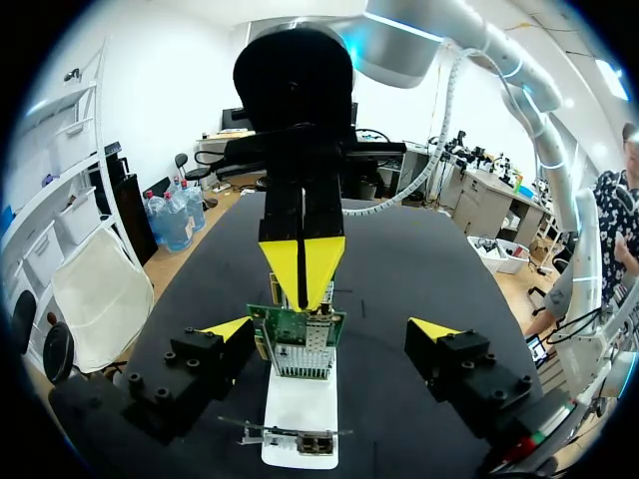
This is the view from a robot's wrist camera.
### Determine the distance from the rack at (300, 409) to pixel (423, 146). No need to be exact. Tell me briefly.
I get 292cm.

### Camera-to-rack at (300, 409) range? No need to be exact. Tell me briefly.
The depth is 18cm.

### How long would a straight line from the card at (298, 344) to pixel (289, 288) be? No need to be exact. Tell me briefly.
Just about 7cm.

### Depth reading at pixel (458, 262)? No need to be exact. Tell me briefly.
Depth: 43cm.

### The card at (298, 344) is how far from the camera? No need to be exact. Tell me briefly.
The card at (298, 344) sits about 15cm away.

### How far apart are pixel (291, 199) and pixel (206, 336) in real space, point to point? No need to be exact. Tell me briefly.
I get 9cm.

